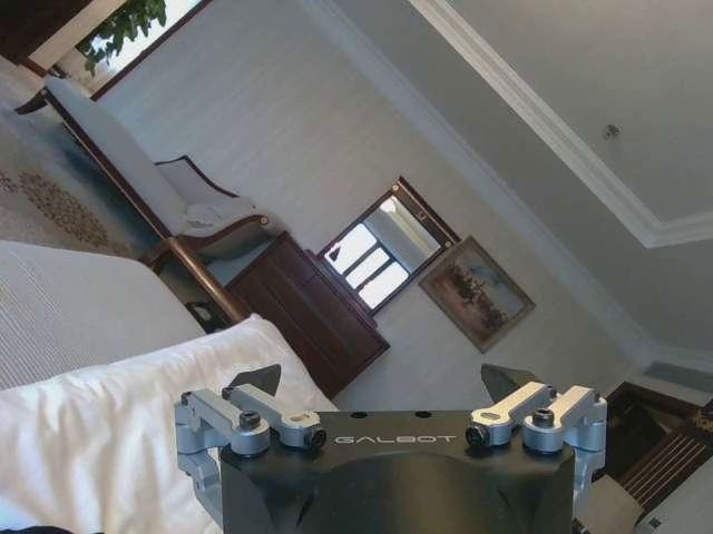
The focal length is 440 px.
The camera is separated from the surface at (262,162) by 3.768 meters.
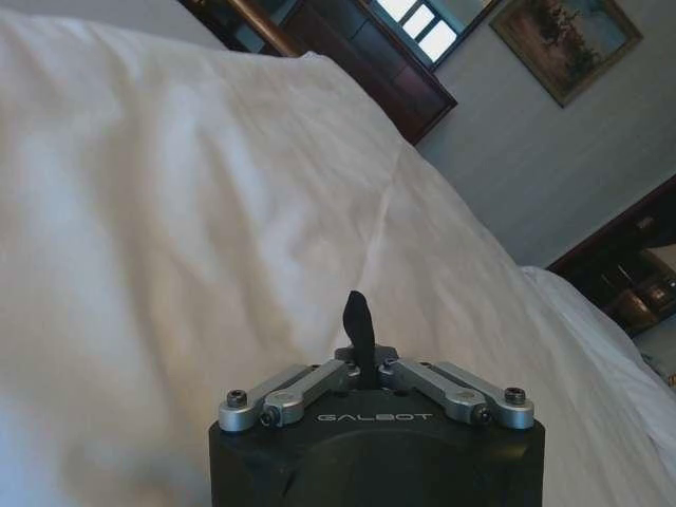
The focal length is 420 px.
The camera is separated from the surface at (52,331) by 0.124 meters.
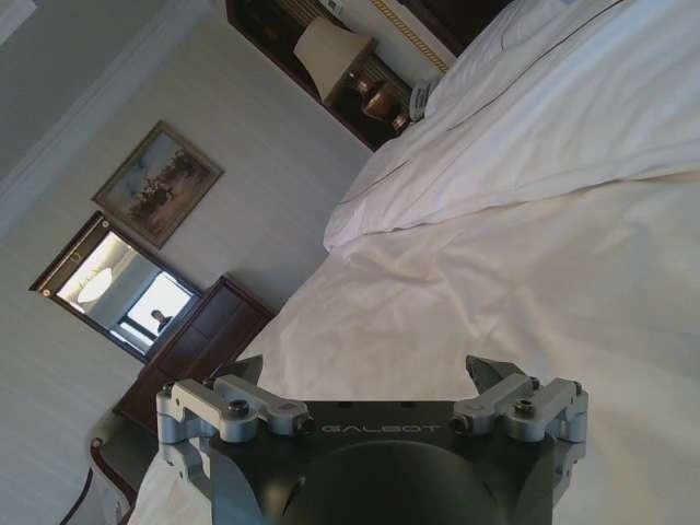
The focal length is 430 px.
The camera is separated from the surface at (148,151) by 3.283 meters.
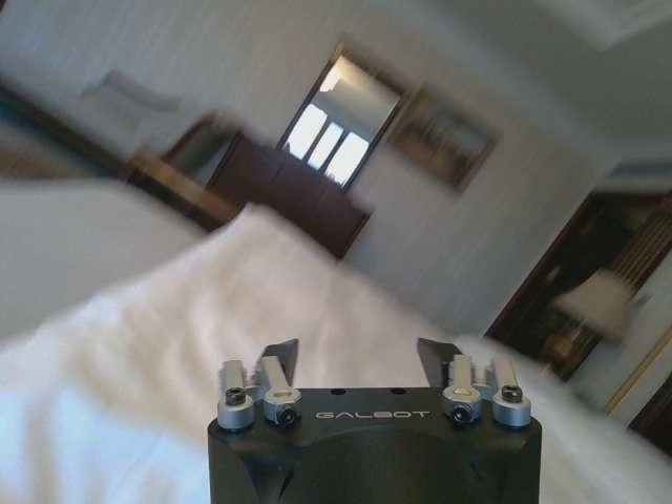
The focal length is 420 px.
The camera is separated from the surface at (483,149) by 3.534 meters.
